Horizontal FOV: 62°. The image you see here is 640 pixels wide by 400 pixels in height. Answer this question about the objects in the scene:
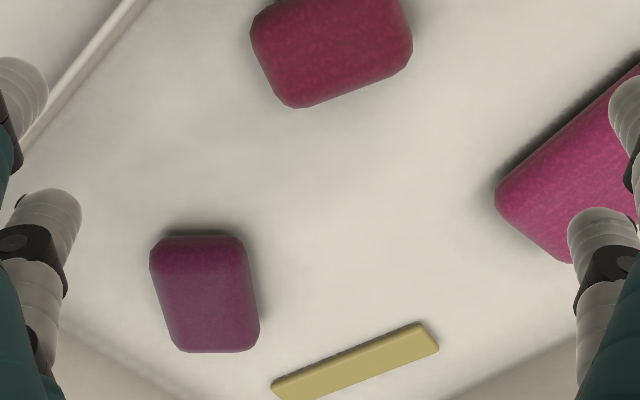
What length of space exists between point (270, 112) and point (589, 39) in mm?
160

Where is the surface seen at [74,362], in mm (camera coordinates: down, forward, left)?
(113, 371, 171)

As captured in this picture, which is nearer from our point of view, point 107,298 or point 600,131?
point 600,131

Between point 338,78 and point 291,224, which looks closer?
point 338,78

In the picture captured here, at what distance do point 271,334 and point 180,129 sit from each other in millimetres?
166

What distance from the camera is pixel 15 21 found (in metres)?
0.26

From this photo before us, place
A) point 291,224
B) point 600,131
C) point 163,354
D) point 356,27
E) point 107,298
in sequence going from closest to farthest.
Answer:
point 356,27 < point 600,131 < point 291,224 < point 107,298 < point 163,354

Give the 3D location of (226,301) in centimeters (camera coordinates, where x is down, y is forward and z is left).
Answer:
(6.1, 32.0, 5.6)

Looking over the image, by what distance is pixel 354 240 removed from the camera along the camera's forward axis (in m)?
0.33

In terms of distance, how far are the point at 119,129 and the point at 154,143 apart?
20mm

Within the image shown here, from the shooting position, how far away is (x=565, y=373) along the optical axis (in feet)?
1.15

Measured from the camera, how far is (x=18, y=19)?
263 mm

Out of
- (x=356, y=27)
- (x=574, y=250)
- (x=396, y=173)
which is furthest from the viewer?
(x=396, y=173)

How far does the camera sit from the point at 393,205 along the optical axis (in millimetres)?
312

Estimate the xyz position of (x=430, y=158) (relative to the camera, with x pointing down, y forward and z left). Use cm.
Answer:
(-2.3, 29.3, -6.1)

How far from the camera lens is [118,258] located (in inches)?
13.53

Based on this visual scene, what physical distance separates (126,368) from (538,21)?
14.03 inches

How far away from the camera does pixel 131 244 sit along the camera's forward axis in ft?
1.10

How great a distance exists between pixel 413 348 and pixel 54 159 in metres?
0.26

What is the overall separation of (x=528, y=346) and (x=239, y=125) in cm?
25.3

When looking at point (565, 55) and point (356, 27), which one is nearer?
point (356, 27)

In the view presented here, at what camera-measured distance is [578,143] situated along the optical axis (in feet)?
0.85

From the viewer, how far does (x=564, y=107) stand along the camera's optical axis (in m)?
0.27
